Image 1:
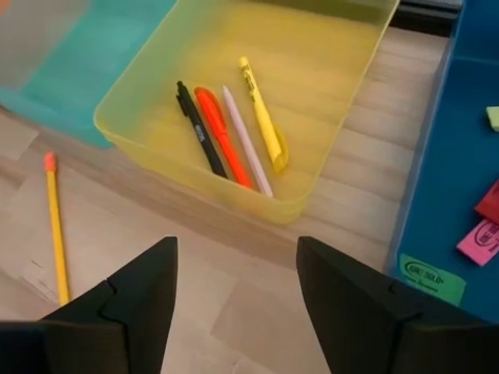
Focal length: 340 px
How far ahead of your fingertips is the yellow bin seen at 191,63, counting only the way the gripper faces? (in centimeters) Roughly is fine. 30
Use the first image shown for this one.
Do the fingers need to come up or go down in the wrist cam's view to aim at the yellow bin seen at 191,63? up
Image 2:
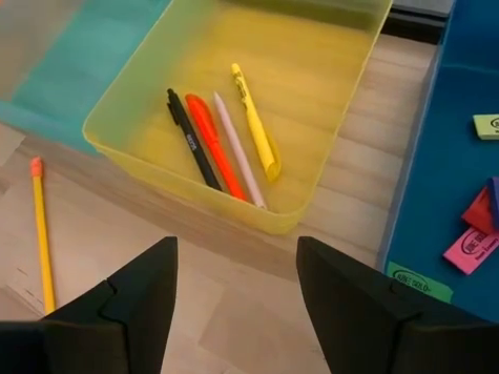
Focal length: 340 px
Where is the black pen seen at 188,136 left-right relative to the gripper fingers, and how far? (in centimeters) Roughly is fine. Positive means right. -3
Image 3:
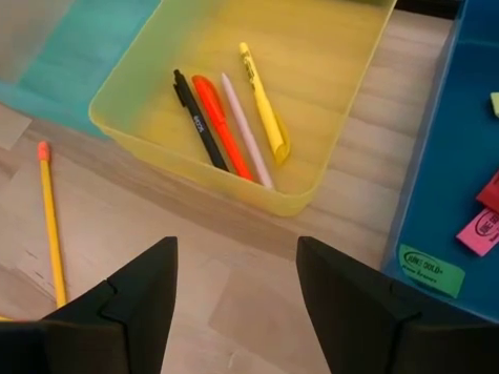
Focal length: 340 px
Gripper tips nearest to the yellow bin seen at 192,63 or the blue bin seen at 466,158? blue bin
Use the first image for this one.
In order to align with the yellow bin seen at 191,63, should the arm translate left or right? left
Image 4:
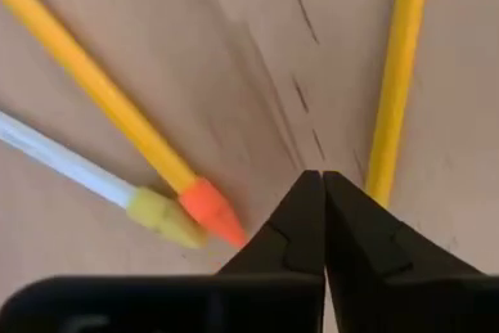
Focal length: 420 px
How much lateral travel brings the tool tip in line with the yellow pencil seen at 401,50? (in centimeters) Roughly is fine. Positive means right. +2
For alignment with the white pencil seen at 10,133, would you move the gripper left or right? left
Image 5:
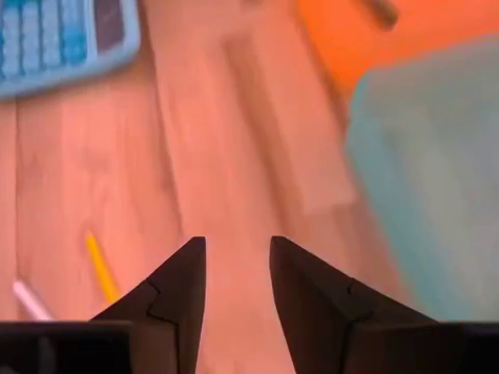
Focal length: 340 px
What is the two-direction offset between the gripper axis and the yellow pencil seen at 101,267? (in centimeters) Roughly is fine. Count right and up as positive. (-10, -9)
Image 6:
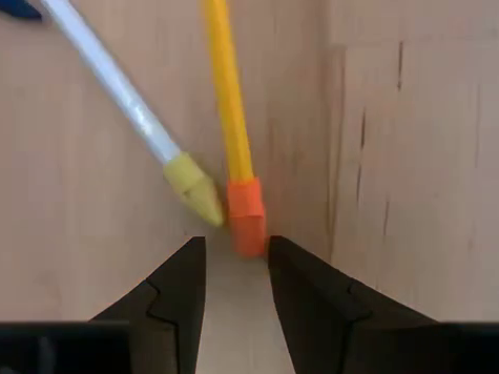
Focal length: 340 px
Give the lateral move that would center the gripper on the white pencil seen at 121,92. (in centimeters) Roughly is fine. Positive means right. -4
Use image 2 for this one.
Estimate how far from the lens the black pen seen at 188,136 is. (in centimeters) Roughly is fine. 32
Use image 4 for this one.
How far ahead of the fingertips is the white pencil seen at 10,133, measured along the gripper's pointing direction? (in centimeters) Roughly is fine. 2
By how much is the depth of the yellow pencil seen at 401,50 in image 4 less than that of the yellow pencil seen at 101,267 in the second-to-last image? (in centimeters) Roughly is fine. 15
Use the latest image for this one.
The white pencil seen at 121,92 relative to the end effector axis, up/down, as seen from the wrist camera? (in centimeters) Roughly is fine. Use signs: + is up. +5
